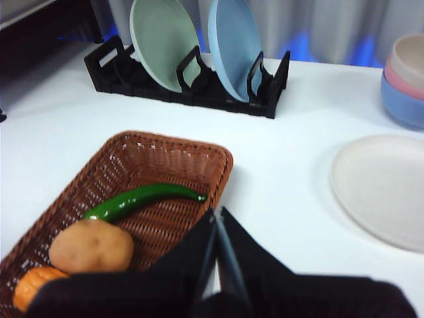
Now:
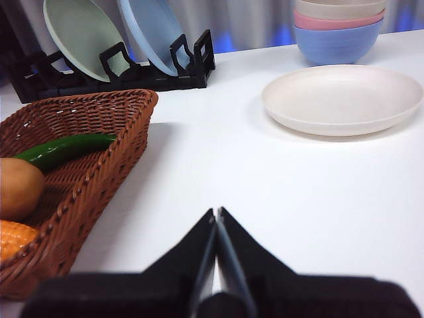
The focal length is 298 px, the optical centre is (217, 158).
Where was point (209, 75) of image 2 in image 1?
[279, 99]
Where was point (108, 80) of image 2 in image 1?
[180, 91]
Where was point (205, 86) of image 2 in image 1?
[274, 117]
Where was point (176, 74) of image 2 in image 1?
[247, 101]
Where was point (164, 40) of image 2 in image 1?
[241, 55]
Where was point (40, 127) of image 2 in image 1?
[124, 158]
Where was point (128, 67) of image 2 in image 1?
[199, 71]
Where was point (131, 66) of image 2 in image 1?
[202, 70]
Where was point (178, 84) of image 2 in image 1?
[247, 109]
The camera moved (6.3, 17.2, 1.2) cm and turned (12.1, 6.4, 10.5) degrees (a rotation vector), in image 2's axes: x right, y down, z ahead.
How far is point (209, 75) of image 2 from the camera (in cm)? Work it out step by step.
In image 1: (279, 99)
Lens distortion: small
Without the rotation = (279, 99) rotated by (-12.1, -6.4, -10.5) degrees = (238, 156)
Parallax in y = 156 − 75 = 81 px
Pixels from centre = 156 − 158 = -2 px
Depth = (focal length × move down − pixels from centre × move ahead) / parallax = (298 × 17.2 − (-2) × 1.2) / 81 = (5125.6 − (-2.4)) / 81 = 5128 / 81 = 63.3 cm
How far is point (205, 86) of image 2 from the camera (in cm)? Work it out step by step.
In image 1: (274, 117)
Lens distortion: small
Without the rotation = (274, 117) rotated by (-12.1, -6.4, -10.5) degrees = (237, 174)
Parallax in y = 174 − 86 = 88 px
Pixels from centre = 174 − 158 = 16 px
Depth = (focal length × move down − pixels from centre × move ahead) / parallax = (298 × 17.2 − 16 × 1.2) / 88 = (5125.6 − 19.2) / 88 = 5106.4 / 88 = 58.0 cm
